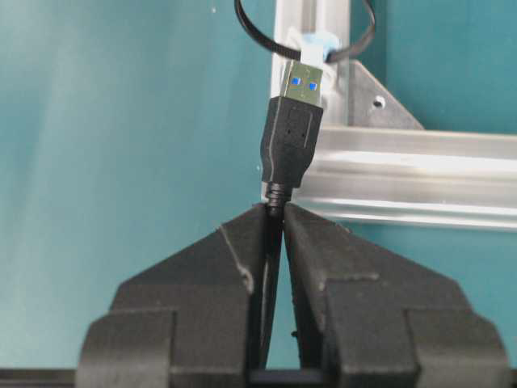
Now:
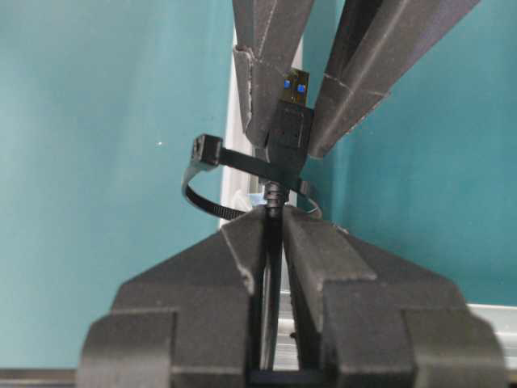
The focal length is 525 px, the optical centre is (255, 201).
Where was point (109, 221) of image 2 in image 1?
[168, 83]
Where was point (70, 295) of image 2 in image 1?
[134, 150]
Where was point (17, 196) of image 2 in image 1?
[83, 63]
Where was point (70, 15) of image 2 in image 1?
out of view
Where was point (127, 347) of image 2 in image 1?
on the gripper
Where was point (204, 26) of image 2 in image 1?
out of view
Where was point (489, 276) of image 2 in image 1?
out of view
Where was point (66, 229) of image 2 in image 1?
[129, 91]
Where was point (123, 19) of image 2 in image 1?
out of view
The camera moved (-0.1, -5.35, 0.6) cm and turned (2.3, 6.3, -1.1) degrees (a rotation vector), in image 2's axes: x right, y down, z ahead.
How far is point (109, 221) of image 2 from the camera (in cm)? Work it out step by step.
In image 1: (168, 83)
Lens distortion: small
Without the rotation = (168, 83) rotated by (-2.3, -6.3, 1.1) degrees = (110, 100)
Parallax in y = 100 - 221 = -121 px
Pixels from centre = 100 - 201 = -101 px
Depth = (focal length * move down - pixels from centre * move ahead) / parallax = (525 * (-5.35) - (-101) * 0.6) / (-121) = (-2808.75 - (-60.6)) / (-121) = -2748.15 / (-121) = 22.7 cm
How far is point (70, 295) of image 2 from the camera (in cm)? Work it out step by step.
In image 1: (134, 150)
Lens distortion: small
Without the rotation = (134, 150) rotated by (-2.3, -6.3, 1.1) degrees = (73, 167)
Parallax in y = 167 - 295 = -128 px
Pixels from centre = 167 - 201 = -34 px
Depth = (focal length * move down - pixels from centre * move ahead) / parallax = (525 * (-5.35) - (-34) * 0.6) / (-128) = (-2808.75 - (-20.4)) / (-128) = -2788.35 / (-128) = 21.8 cm
